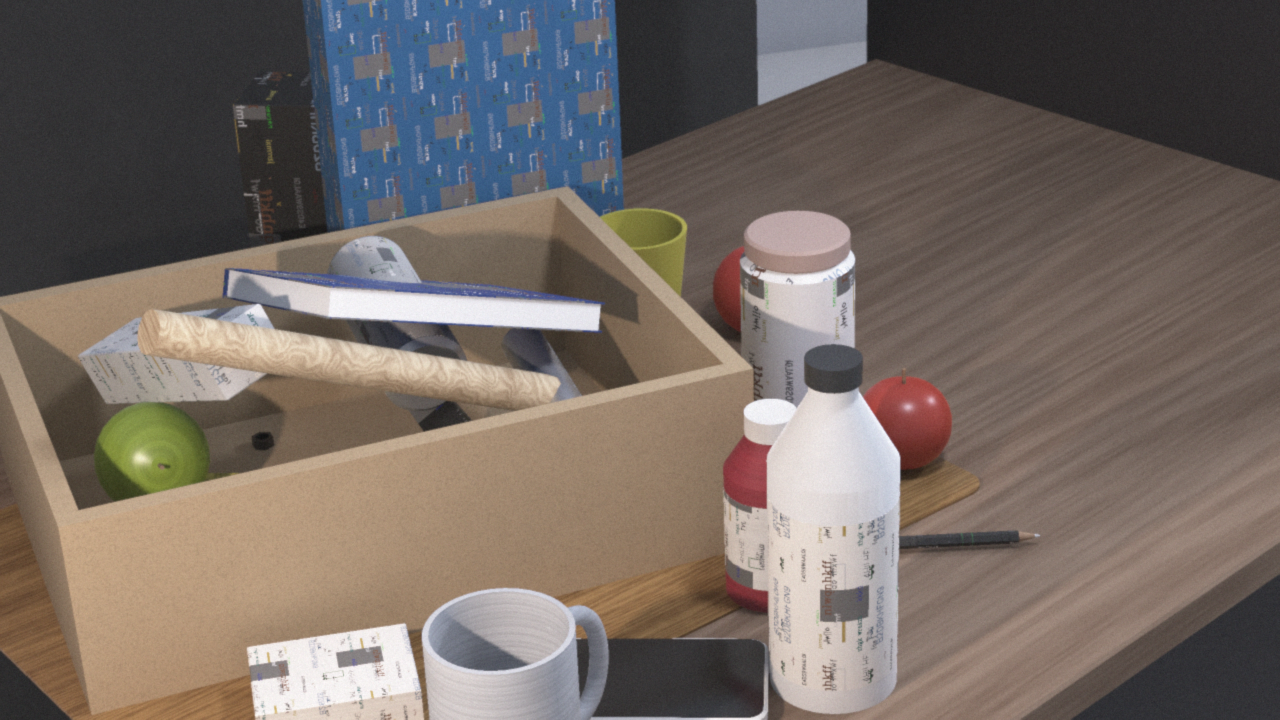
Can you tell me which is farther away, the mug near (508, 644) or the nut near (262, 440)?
nut

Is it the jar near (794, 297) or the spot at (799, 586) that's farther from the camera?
jar near (794, 297)

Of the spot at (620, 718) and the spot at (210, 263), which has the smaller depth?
spot at (620, 718)

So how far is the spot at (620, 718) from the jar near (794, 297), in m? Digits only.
0.33

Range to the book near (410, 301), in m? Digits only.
1.35

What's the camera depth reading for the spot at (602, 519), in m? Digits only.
1.36

